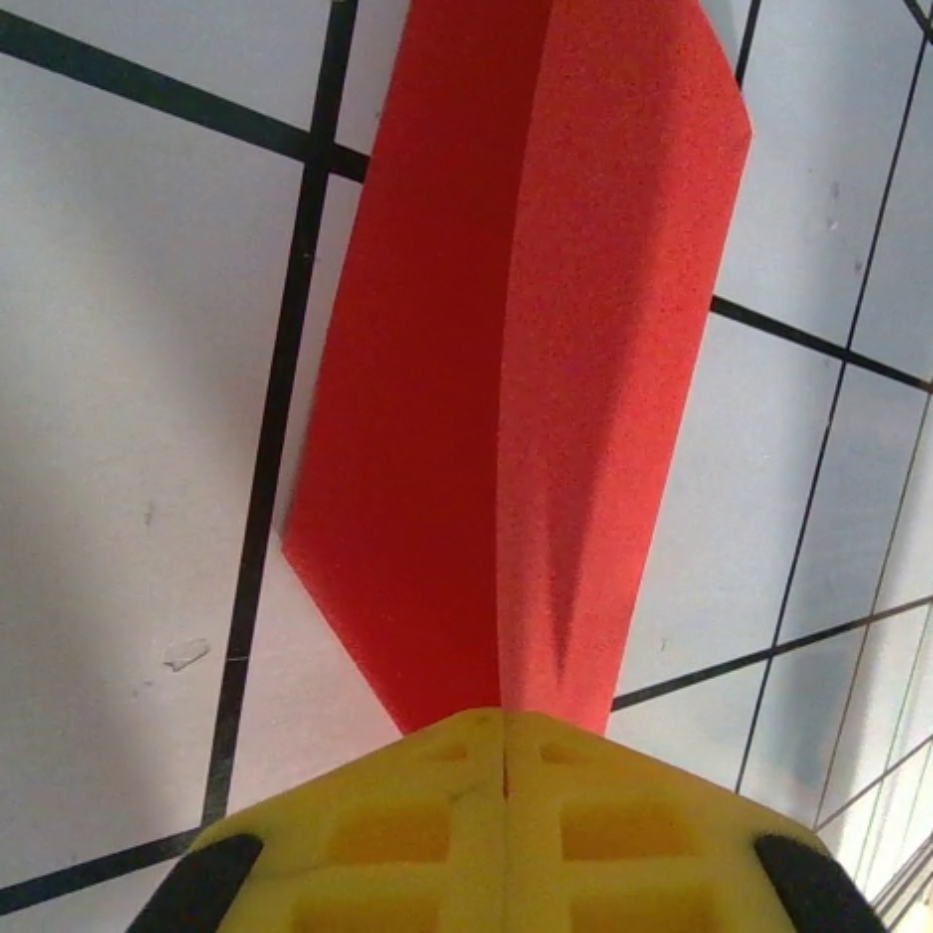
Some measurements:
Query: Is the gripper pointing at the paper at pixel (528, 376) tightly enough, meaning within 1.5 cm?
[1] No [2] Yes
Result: [1]
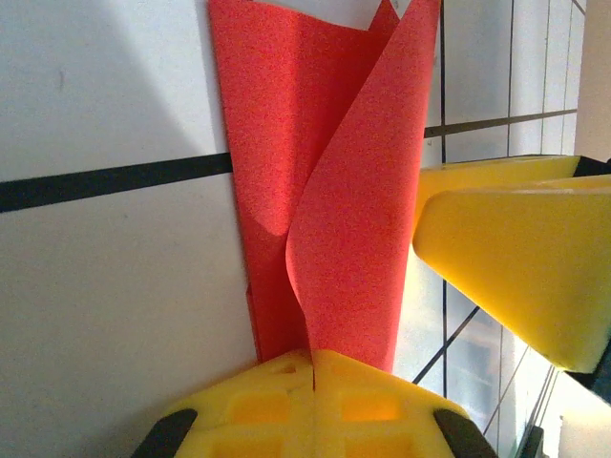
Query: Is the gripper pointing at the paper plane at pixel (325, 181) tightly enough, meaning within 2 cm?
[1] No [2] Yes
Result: [1]
